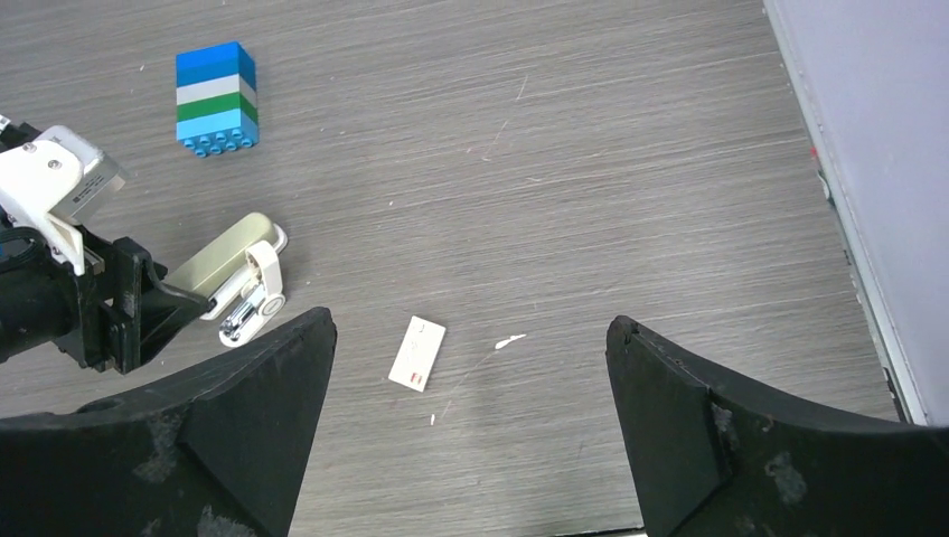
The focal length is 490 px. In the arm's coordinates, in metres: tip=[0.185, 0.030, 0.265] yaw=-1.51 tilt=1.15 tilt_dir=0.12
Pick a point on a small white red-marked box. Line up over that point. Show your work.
Small white red-marked box: pixel (416, 355)
Spot straight below the gripper: (511, 372)
Error right in the picture ≈ -0.075 m
Error up in the picture ≈ 0.013 m
Picture right, in the arm's axes = (cos(yaw), sin(yaw)) = (cos(-1.51), sin(-1.51)) = (0.061, -0.998)
Picture up, in the arm's axes = (-sin(yaw), cos(yaw)) = (0.998, 0.061)
Move = error right × picture right + error up × picture up = -0.075 × (0.061, -0.998) + 0.013 × (0.998, 0.061) = (0.008, 0.076) m
New position = tip + move = (0.185, 0.030) + (0.008, 0.076) = (0.193, 0.106) m
Distance to move = √(0.008² + 0.076²) = 0.076 m
Lined up to begin with (within 0.02 m)? 0.076 ≥ 0.02, so no
